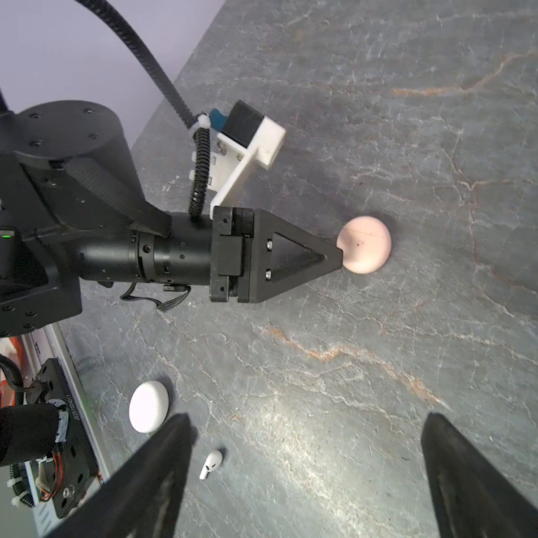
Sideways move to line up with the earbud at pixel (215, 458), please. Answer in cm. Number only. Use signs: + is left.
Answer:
+8.6
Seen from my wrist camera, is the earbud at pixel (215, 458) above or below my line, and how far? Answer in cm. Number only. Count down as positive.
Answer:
+20.0
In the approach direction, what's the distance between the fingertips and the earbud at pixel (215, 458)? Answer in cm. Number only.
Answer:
11.7
